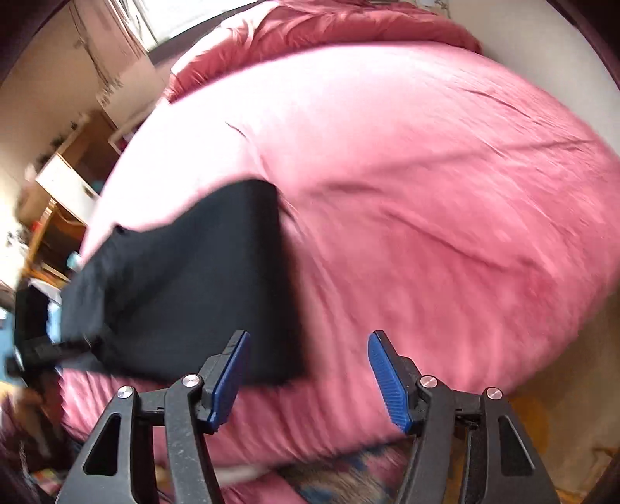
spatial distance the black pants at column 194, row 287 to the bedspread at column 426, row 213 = 228 millimetres.
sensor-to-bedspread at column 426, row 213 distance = 211 millimetres.
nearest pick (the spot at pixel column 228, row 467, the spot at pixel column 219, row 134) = The spot at pixel column 228, row 467.
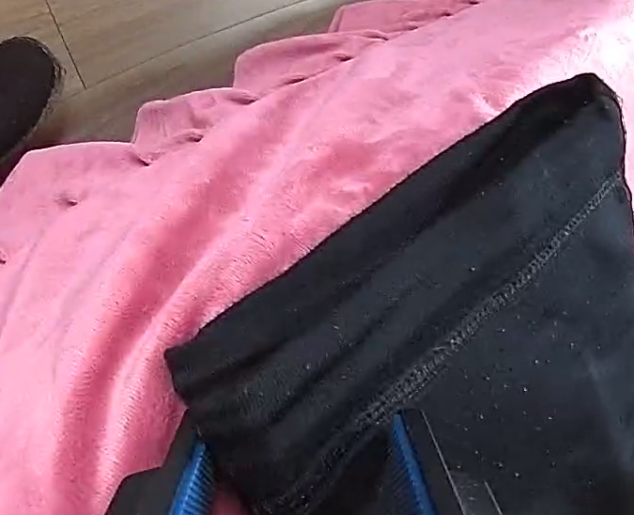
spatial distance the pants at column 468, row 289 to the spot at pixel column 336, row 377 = 50 millimetres.
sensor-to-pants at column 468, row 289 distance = 151 millimetres.
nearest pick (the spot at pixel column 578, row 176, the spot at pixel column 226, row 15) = The spot at pixel column 578, row 176.
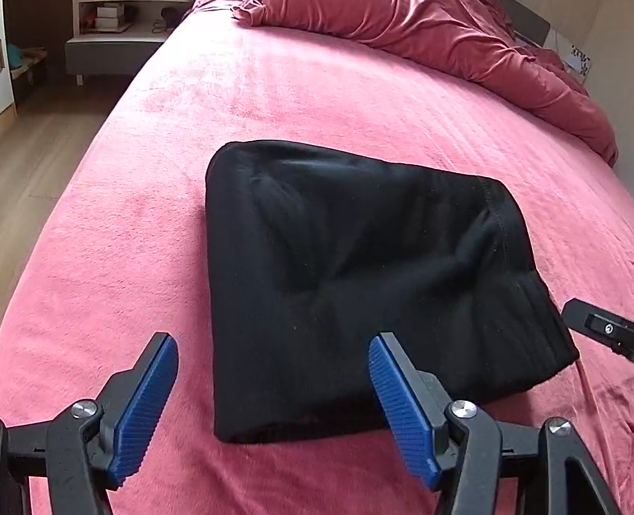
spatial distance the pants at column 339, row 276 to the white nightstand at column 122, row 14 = 1575 millimetres.
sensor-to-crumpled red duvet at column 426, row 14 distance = 862 millimetres.
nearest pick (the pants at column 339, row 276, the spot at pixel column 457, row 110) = The pants at column 339, row 276.
